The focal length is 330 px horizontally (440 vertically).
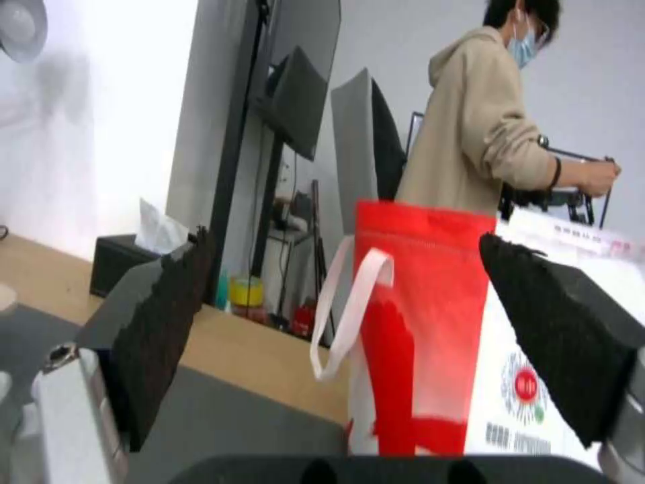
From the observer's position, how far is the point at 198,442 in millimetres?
417

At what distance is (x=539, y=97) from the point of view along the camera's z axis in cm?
270.6

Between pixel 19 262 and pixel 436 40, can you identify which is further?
pixel 436 40

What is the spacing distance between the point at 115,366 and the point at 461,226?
255 millimetres

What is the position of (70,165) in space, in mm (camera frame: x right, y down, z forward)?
(-666, -155, 850)

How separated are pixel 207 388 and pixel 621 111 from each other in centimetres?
340.3

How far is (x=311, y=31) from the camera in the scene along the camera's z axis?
121.0 centimetres

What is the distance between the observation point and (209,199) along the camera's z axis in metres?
1.069

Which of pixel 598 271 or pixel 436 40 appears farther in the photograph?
pixel 436 40

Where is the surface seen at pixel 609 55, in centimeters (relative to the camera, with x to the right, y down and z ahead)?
(225.5, -111.4, 255.3)

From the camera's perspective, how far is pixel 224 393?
51.3cm

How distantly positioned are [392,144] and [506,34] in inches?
27.01

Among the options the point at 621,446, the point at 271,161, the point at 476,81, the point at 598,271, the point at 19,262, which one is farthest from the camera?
the point at 271,161

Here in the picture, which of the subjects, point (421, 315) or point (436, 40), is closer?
point (421, 315)

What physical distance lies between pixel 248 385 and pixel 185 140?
1.822 ft

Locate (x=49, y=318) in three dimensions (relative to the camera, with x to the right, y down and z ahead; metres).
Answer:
(-0.474, 0.097, 0.559)

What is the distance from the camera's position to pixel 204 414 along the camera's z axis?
461 mm

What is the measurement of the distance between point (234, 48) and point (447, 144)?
727 millimetres

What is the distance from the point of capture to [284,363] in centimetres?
67.7

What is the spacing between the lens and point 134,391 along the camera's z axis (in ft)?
0.257

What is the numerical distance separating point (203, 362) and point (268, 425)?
0.180 m

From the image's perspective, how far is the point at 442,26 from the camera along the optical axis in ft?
9.140

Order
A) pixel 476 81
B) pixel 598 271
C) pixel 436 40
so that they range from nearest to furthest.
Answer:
pixel 598 271, pixel 476 81, pixel 436 40
